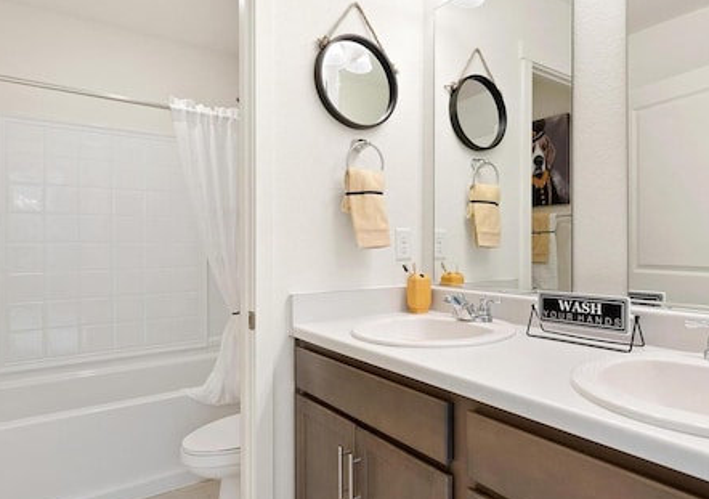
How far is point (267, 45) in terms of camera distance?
1.57m

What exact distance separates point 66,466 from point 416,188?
6.08 feet

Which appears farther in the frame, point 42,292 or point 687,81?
point 42,292

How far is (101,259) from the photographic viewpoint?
2950mm

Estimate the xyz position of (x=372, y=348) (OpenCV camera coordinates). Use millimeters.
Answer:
(49, 246, 1198)

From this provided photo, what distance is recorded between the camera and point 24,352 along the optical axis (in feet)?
8.97

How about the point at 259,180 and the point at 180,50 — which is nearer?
the point at 259,180

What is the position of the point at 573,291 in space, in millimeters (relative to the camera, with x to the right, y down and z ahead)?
(652, 123, 1390)

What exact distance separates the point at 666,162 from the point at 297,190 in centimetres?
107

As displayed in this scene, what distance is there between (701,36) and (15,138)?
2995 millimetres

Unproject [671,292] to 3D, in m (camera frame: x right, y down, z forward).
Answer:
(0.81, 0.11, 1.17)

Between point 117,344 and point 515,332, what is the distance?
7.93ft

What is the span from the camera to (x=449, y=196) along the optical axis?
5.98 ft

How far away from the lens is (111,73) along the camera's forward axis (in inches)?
118

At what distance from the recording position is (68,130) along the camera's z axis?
114 inches

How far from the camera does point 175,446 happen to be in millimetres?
2404

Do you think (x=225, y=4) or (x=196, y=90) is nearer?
(x=225, y=4)

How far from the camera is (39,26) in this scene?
285 cm

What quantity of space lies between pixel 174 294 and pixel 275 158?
1838mm

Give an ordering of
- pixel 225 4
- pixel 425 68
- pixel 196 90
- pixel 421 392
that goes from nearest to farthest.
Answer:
pixel 421 392, pixel 425 68, pixel 225 4, pixel 196 90

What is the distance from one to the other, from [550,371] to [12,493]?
218cm

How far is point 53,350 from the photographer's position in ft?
9.19

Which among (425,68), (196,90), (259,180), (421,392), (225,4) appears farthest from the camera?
(196,90)
